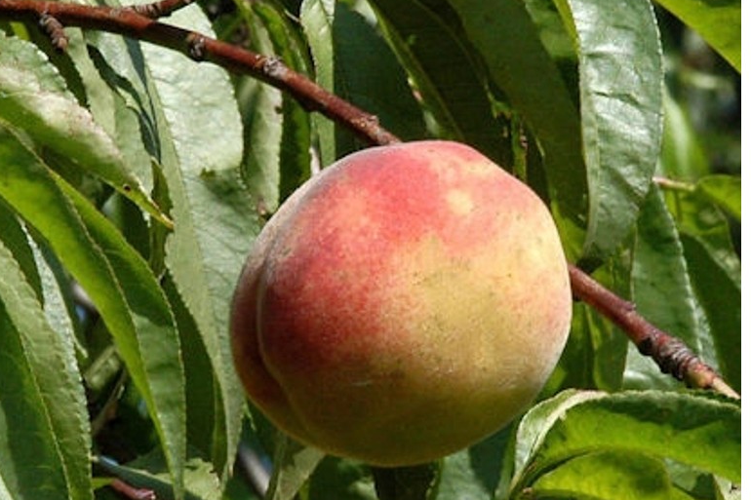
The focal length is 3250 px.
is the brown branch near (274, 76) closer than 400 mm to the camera Nope.
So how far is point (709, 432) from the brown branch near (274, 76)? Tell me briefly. It's about 110 mm.
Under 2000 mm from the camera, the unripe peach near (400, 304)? Yep.
